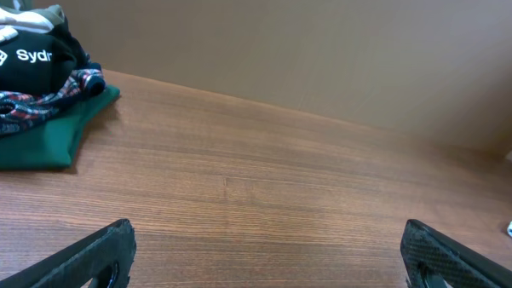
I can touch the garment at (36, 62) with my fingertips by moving ten inches left, one inch up and nine inches forward.
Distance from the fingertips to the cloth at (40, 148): twelve inches.
